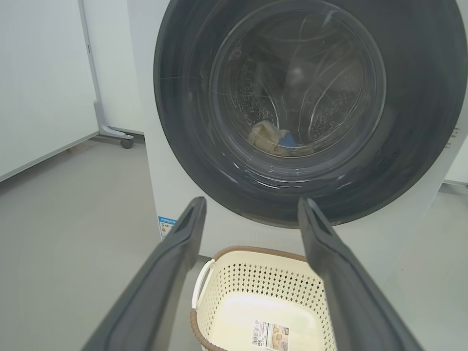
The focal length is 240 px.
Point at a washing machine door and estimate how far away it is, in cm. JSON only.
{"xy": [427, 122], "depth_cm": 33.5}
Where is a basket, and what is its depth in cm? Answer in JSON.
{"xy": [261, 282], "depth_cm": 56.8}
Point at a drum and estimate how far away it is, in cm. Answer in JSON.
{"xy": [247, 93], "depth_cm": 48.4}
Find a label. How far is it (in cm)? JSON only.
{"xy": [271, 336], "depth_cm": 50.1}
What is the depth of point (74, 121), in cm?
116.8
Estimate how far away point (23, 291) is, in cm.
54.8
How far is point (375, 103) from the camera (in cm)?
38.2
